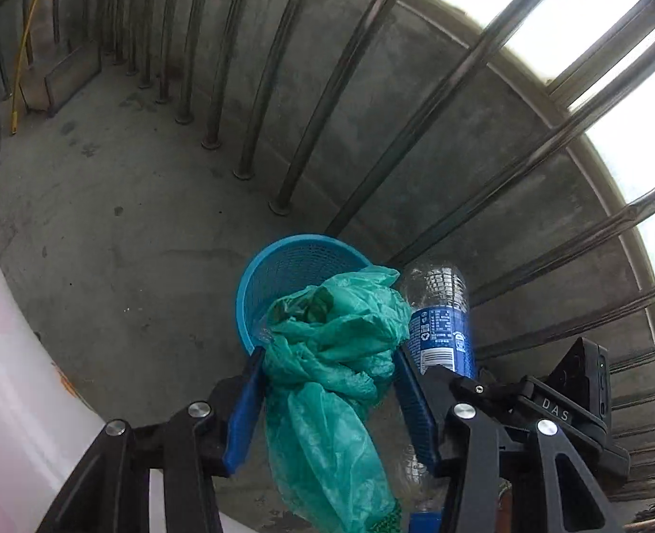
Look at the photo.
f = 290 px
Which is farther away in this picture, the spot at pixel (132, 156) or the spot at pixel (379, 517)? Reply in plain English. The spot at pixel (132, 156) is the more distant one.
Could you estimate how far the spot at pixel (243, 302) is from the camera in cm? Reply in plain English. Looks like 39.6 cm.
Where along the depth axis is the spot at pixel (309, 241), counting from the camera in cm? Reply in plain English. Looks like 47.4 cm.
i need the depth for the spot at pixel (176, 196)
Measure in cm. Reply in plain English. It's roughly 64.4 cm from the lens.
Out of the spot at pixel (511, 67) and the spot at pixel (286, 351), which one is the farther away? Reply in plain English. The more distant is the spot at pixel (511, 67).
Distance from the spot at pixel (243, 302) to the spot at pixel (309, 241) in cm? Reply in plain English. approx 14.9 cm
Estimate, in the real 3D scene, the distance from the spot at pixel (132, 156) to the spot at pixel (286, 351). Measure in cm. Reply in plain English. About 82.5 cm, straight-line.
